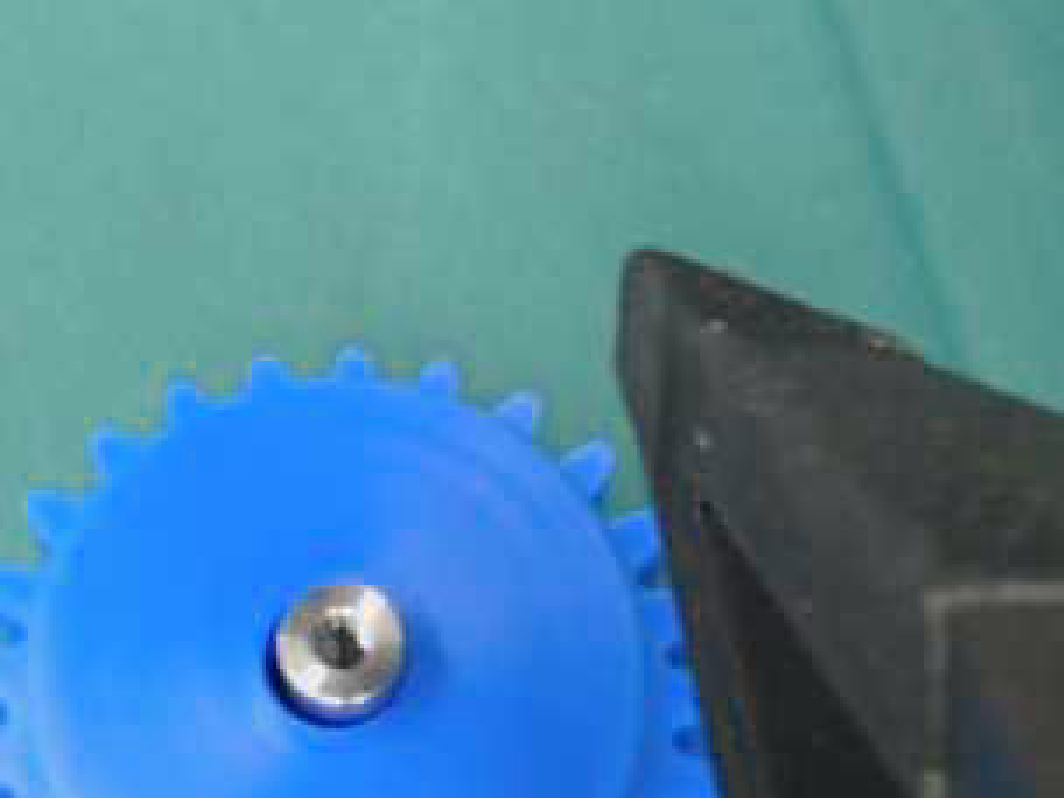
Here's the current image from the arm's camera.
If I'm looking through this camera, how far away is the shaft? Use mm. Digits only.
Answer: 213
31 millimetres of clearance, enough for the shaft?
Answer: Yep
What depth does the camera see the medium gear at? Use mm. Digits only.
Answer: 210
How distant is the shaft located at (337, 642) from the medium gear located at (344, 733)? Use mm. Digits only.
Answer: 8
